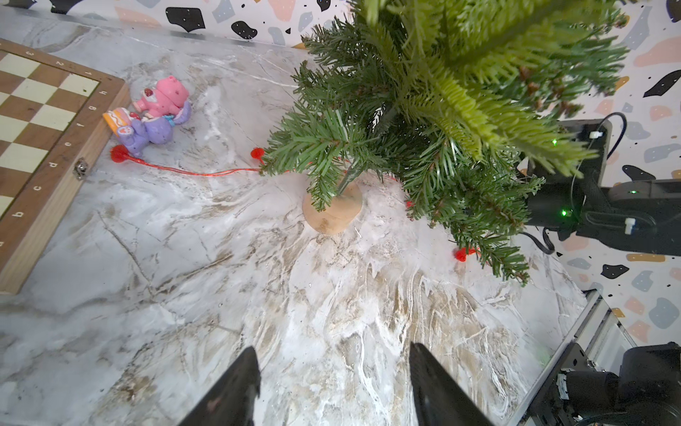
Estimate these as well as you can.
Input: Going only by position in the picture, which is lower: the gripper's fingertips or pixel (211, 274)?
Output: The gripper's fingertips
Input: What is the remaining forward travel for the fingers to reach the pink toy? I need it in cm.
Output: Roughly 27.6 centimetres
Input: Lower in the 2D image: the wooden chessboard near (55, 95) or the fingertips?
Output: The fingertips
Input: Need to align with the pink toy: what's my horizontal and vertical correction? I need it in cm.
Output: Left 22.3 centimetres; up 7.8 centimetres
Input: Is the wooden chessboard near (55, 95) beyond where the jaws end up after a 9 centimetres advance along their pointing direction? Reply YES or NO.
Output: YES
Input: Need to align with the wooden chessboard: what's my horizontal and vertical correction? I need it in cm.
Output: Left 29.6 centimetres; up 8.6 centimetres
